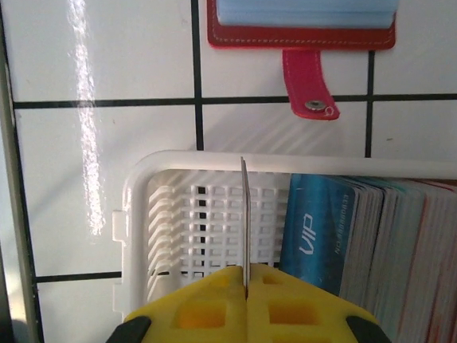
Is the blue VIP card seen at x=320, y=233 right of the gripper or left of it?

I'm going with right.

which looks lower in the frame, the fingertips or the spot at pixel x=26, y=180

The fingertips are lower in the frame.

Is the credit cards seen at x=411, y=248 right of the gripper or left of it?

I'm going with right.

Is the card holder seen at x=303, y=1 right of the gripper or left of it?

I'm going with right.

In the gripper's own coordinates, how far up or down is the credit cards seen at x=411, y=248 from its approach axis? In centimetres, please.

Move 2.1 cm down.

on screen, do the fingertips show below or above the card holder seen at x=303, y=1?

In the photo, the fingertips are below the card holder seen at x=303, y=1.

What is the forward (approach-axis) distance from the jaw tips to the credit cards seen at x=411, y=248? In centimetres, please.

Roughly 3.8 cm.

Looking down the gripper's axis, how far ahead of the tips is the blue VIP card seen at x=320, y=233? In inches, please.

The blue VIP card seen at x=320, y=233: 2.0 in.

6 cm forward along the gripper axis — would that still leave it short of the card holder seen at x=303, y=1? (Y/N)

Y.

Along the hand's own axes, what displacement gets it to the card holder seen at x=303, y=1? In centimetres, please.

Move 3.3 cm right, 7.5 cm up and 11.4 cm forward.

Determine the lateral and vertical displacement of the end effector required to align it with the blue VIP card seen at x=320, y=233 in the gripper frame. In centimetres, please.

Go 3.8 cm right and 2.3 cm down.

